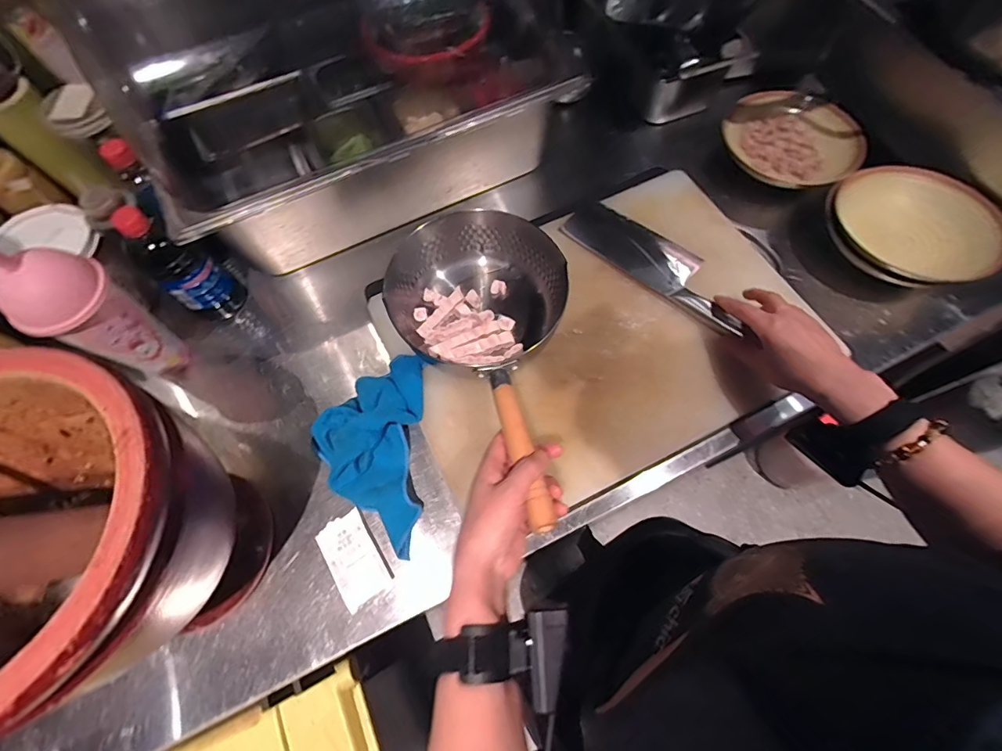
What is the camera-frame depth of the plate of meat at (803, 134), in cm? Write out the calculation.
Opposite edges: (723, 120), (863, 163)
True size across the line of sight ~ 21.3 cm
Size in pixels = sqrt((863 - 723)**2 + (163 - 120)**2) = 146 px
Focal length ~ 440 px
Distance = focal length * true size / size in pixels = 440 * 21.3 / 146 = 64.2 cm
